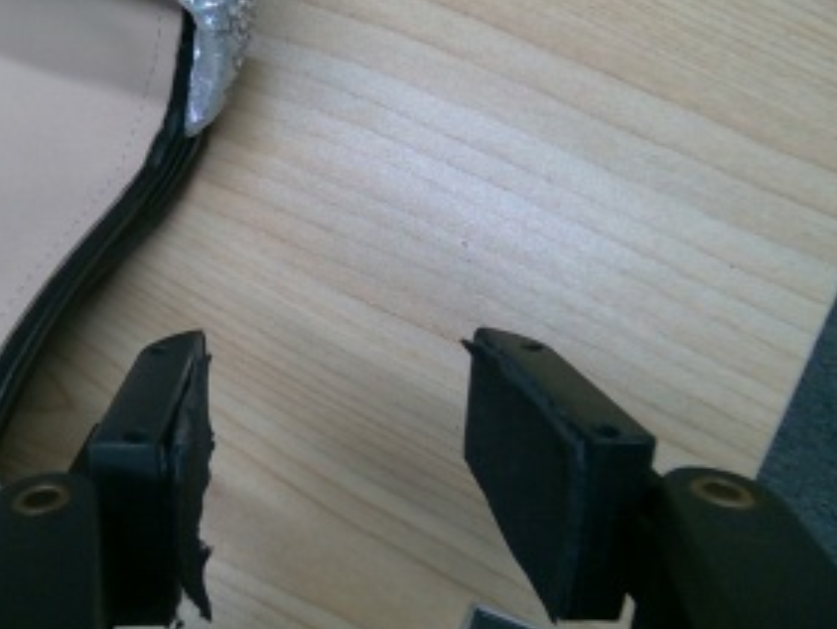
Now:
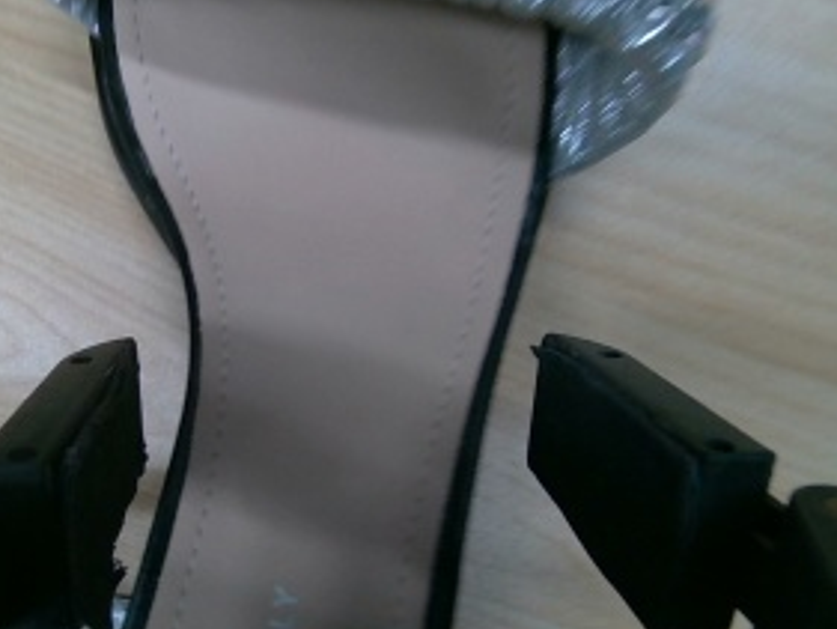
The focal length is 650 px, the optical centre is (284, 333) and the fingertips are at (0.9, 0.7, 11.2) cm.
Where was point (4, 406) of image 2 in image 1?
out of view
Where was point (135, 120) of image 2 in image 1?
out of view
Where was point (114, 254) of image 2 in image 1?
out of view
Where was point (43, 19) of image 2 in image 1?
out of view
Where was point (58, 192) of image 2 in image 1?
out of view
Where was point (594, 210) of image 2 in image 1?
[246, 175]
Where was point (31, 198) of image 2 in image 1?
out of view
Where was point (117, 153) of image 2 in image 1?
out of view
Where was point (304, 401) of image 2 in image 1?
out of view
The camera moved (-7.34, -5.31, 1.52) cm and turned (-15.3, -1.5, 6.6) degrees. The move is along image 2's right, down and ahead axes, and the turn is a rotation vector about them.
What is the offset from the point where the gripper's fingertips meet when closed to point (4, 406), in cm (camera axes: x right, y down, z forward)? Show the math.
Match in image 1: out of view, so can't triangulate
Estimated depth ≈ 14.2 cm
Right of the camera = (x − centre x) × depth / focal length = (4 − 284) × 14.2 / 650 = -6.1 cm
Down from the camera = (y − centre y) × depth / focal length = (406 − 333) × 14.2 / 650 = 1.6 cm
Offset = (right, down, depth) − fingertips = (-6.1, 1.6, 14.2) − (0.9, 0.7, 11.2) = (-7.0, 0.9, 3.0) cm
If I closed now, would that point be between the fingertips? no
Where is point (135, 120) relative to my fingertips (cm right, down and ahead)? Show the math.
Match in image 1: out of view, so can't triangulate
Estimated depth ≈ 11.8 cm
Right of the camera = (x − centre x) × depth / focal length = (135 − 284) × 11.8 / 650 = -2.7 cm
Down from the camera = (y − centre y) × depth / focal length = (120 − 333) × 11.8 / 650 = -3.9 cm
Offset = (right, down, depth) − fingertips = (-2.7, -3.9, 11.8) − (0.9, 0.7, 11.2) = (-3.6, -4.6, 0.6) cm
If I closed now, would that point be between the fingertips? no
